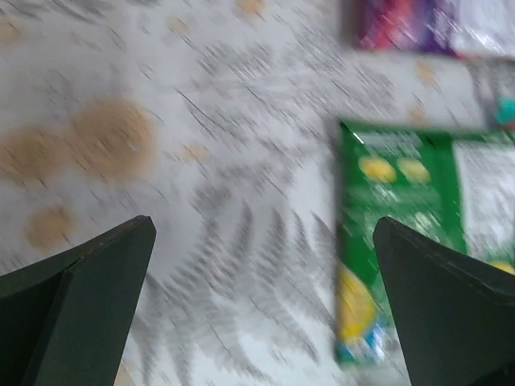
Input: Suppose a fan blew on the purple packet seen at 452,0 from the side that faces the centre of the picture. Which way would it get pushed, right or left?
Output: Right.
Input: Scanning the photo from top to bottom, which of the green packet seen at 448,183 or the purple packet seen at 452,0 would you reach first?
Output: The purple packet.
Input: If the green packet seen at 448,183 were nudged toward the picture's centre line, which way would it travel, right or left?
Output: Left.
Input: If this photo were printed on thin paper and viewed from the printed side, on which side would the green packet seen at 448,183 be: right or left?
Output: Right.
